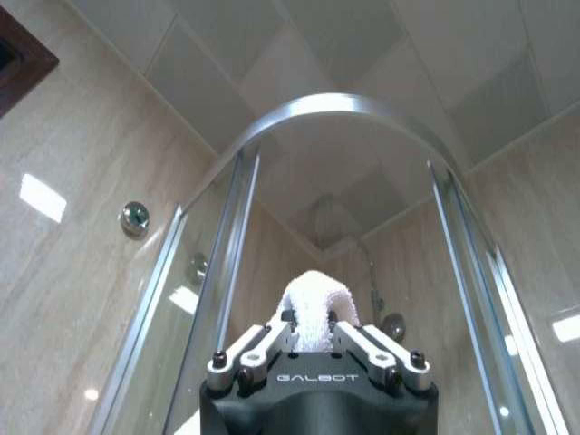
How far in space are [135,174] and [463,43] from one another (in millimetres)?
1130

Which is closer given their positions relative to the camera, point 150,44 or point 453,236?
point 453,236

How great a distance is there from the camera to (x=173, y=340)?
0.837m

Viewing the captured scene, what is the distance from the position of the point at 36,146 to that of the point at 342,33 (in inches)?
36.98

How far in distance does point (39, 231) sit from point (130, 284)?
0.238m

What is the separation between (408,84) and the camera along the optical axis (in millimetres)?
1013

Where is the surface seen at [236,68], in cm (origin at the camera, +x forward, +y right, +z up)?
(105.9, -20.0, 41.8)

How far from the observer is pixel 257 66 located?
1043 millimetres

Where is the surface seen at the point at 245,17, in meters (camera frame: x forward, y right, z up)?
(0.958, -0.151, 0.505)

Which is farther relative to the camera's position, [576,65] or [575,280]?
[576,65]

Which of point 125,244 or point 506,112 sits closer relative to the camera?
point 125,244

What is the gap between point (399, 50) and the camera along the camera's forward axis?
0.956 metres

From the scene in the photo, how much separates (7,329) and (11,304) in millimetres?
44

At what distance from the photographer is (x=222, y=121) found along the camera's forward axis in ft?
3.893

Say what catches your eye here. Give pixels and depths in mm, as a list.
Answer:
- shower [335,112]: 750 mm

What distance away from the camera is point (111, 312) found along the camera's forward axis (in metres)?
0.793

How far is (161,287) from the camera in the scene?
88.8cm

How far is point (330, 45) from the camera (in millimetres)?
974
